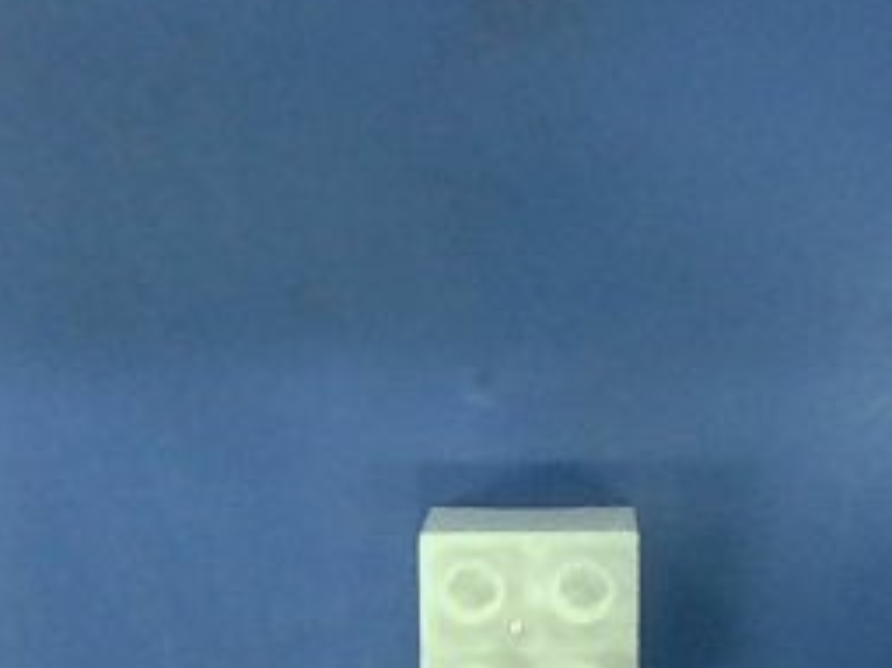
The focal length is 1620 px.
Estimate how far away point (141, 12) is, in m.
0.246
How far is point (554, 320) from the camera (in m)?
0.253
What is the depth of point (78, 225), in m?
0.251
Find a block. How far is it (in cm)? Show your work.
Location: (526, 589)
Edge pixels: (421, 626), (638, 626)
Span in pixels = 638 − 421 = 217 px
Real span ≈ 3.2 cm
Distance from the camera = focal length × real span / span in pixels = 1620 × 3.2 / 217 = 23.9 cm
